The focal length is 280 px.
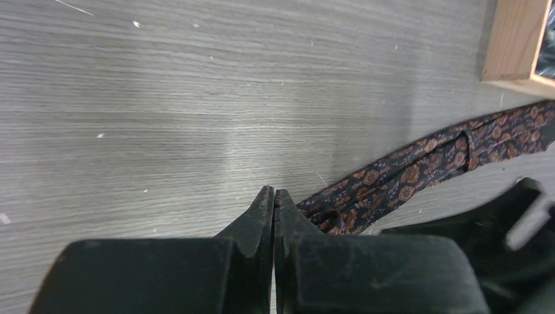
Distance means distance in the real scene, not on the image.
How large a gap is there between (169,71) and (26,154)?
95 millimetres

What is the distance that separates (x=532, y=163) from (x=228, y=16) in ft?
1.66

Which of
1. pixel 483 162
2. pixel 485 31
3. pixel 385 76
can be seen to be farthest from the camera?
pixel 483 162

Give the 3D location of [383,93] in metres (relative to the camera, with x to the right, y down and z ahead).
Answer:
(0.103, -0.064, 0.273)

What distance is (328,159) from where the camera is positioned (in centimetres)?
25.8

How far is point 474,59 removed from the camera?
1.067ft

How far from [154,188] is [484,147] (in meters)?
0.38

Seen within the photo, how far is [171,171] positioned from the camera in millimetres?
199

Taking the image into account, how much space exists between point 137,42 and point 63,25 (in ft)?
0.12

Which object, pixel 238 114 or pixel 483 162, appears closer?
pixel 238 114

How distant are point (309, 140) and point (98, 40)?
16.5 centimetres

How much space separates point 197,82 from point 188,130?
34 millimetres

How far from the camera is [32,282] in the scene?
17.4 centimetres

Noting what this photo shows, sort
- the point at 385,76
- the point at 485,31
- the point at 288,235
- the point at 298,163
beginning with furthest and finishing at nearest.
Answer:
the point at 485,31 > the point at 385,76 > the point at 298,163 > the point at 288,235

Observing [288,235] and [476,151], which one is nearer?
[288,235]

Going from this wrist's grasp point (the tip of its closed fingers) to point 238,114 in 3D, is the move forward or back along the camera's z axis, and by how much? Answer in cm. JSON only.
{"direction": "forward", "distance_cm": 6.3}

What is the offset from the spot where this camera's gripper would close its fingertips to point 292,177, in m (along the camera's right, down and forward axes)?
(0.015, -0.002, 0.095)

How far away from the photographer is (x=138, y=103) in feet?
0.60

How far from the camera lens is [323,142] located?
25.2 centimetres

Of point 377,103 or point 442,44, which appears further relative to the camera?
point 442,44

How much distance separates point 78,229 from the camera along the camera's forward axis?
18.0 centimetres

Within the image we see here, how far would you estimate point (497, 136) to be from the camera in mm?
360

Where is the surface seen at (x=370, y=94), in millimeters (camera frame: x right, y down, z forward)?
(88, -61, 266)

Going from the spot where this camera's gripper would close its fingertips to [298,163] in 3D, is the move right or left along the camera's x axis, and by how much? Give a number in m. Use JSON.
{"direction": "right", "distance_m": 0.021}

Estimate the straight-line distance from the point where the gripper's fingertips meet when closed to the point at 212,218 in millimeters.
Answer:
89

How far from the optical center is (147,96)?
183 mm

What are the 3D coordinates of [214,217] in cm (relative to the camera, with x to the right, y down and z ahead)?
(-4.9, 4.6, 22.0)
